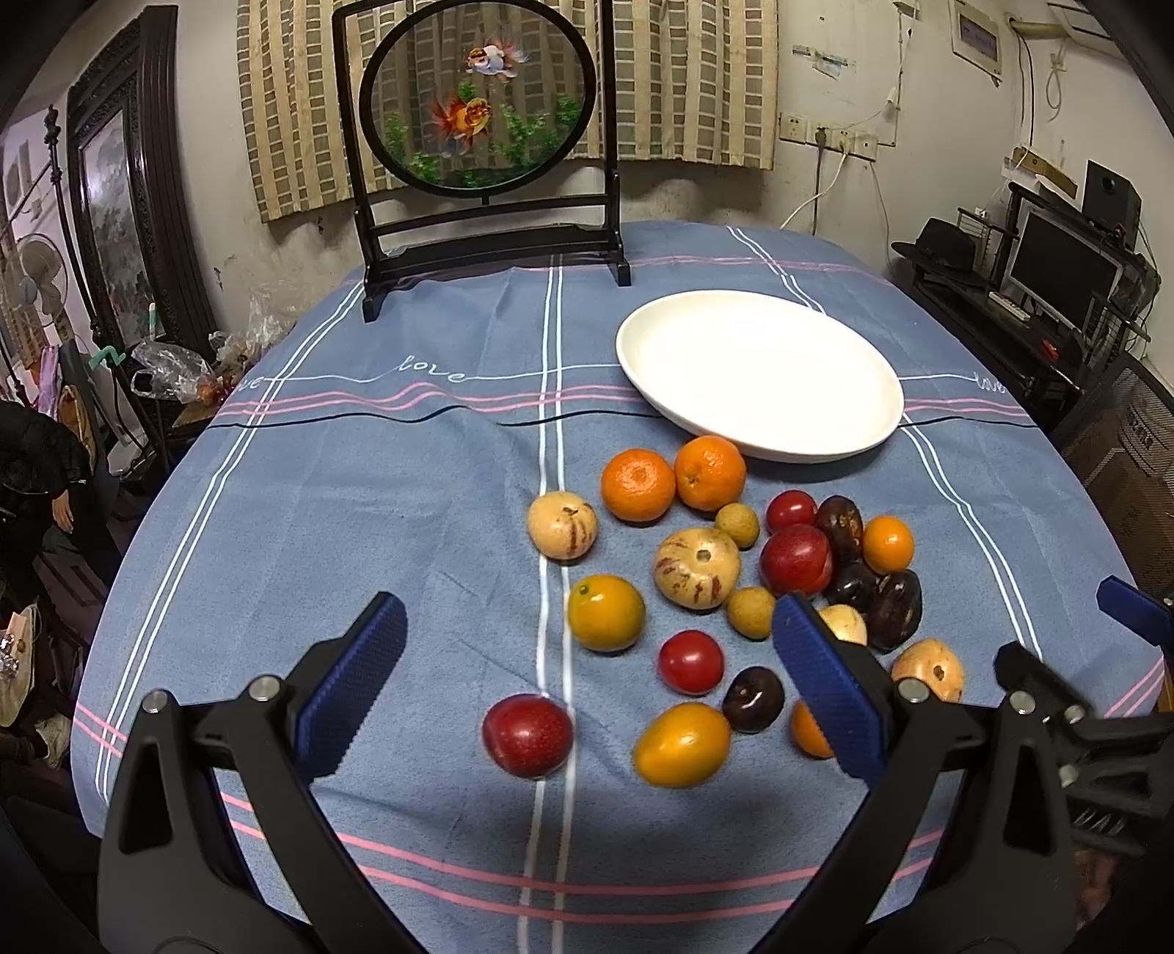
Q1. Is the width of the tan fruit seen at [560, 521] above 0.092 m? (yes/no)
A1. no

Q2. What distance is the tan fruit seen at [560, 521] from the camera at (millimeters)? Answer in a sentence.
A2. The distance from the camera to the tan fruit seen at [560, 521] is 242 mm.

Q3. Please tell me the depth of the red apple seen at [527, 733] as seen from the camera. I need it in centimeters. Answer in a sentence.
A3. From the viewpoint of this photo, the red apple seen at [527, 733] is 15.5 cm away.

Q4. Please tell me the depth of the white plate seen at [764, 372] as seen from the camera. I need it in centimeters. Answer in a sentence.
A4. The white plate seen at [764, 372] has a depth from the camera of 38.3 cm.

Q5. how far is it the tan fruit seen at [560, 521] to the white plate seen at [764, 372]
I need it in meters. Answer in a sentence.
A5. The tan fruit seen at [560, 521] and the white plate seen at [764, 372] are 0.253 m apart.

